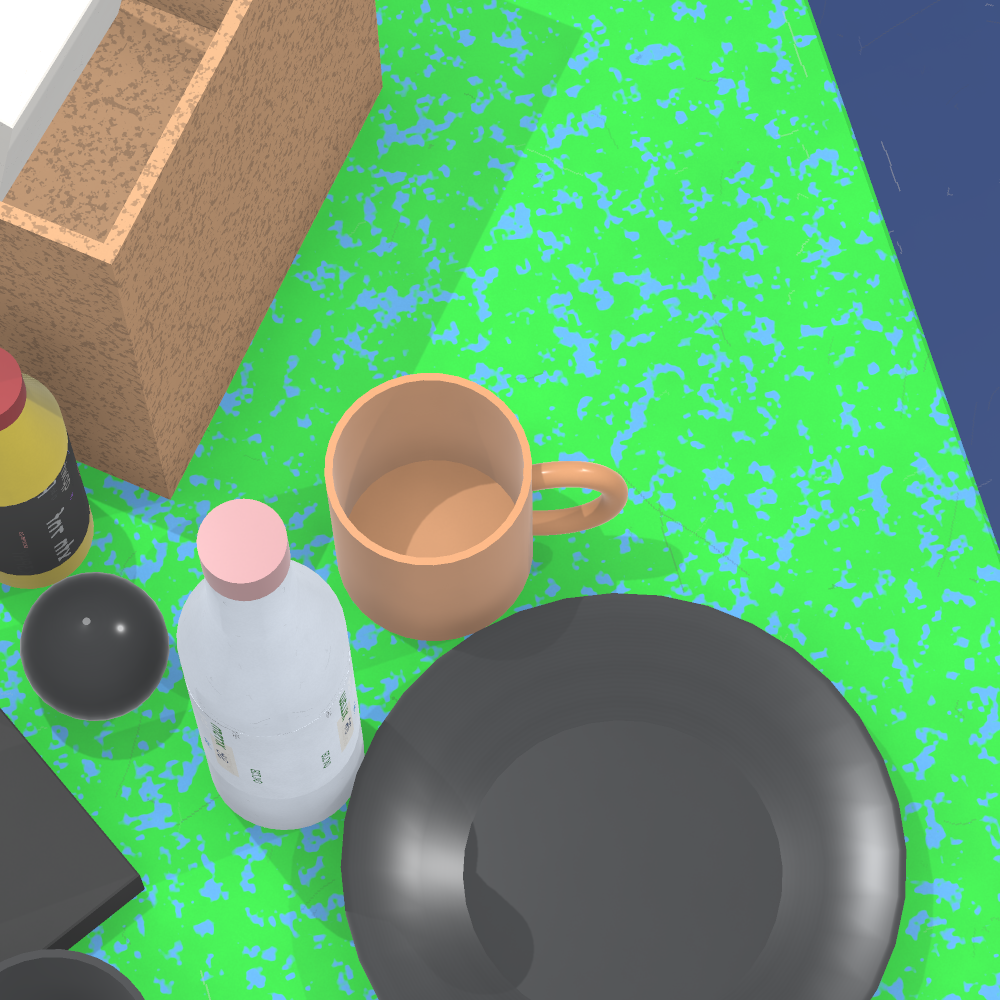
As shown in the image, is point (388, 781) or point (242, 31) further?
point (388, 781)

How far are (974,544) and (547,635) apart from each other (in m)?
0.174

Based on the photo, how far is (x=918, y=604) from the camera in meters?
1.528

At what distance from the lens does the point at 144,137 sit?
1604 millimetres

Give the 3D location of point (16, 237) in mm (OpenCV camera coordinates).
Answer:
(-168, -91, 1360)

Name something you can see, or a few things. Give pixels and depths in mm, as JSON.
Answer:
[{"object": "plate", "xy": [623, 818], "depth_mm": 1493}, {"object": "ball", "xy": [94, 646], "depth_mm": 1468}]

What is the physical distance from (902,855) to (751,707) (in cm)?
8.3

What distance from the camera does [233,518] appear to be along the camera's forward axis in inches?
51.05

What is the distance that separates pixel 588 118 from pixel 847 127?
0.348 feet

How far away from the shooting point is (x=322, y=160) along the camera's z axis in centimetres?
156.6

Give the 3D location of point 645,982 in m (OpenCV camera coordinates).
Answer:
(0.055, 0.181, 1.470)

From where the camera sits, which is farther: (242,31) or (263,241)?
(263,241)

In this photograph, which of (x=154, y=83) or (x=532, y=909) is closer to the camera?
(x=532, y=909)

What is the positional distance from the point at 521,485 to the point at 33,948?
0.835 feet

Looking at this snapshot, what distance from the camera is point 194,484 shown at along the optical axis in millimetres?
1550

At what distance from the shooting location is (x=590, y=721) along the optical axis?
150.8cm

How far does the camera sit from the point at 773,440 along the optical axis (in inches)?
61.19

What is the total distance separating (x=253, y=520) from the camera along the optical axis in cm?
129.6
